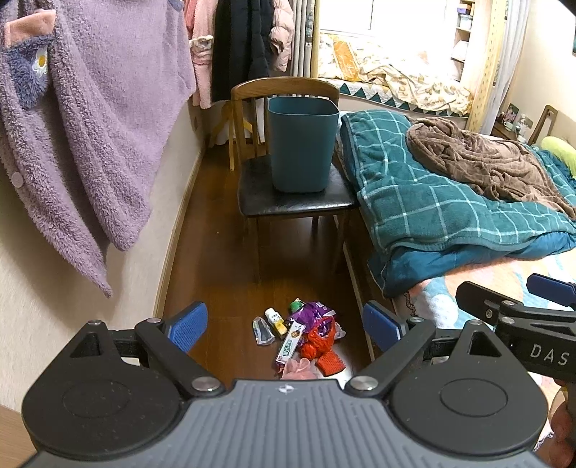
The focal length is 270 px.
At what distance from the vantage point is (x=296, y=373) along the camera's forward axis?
872 millimetres

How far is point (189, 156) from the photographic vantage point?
1.607 m

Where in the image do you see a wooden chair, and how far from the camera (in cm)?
(288,202), 89.9 cm

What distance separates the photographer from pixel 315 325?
0.928m

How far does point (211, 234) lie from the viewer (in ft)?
4.647

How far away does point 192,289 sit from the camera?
1177mm

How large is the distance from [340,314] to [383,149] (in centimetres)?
69.8

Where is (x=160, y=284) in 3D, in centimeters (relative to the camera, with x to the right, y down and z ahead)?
(-55.4, 19.9, 108.8)

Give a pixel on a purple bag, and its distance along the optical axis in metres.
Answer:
[312,312], 1.012 metres

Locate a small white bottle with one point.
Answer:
(275, 320)

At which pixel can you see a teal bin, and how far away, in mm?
[301, 144], 776 mm

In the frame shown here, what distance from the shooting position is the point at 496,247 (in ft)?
1.978

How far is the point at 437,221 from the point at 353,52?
6.302ft

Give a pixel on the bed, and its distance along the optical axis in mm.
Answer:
[449,202], 658 mm

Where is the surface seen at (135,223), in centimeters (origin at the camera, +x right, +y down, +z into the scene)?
(-30.8, -3.2, 49.2)

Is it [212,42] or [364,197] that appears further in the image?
[212,42]

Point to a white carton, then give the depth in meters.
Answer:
(289,346), 0.911 meters

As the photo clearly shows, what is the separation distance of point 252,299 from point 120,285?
1.913 ft

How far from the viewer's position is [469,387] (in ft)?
0.159

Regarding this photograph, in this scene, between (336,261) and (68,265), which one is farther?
(336,261)

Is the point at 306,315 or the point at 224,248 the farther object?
the point at 224,248

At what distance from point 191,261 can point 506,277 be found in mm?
1333

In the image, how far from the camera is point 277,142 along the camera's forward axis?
30.94 inches
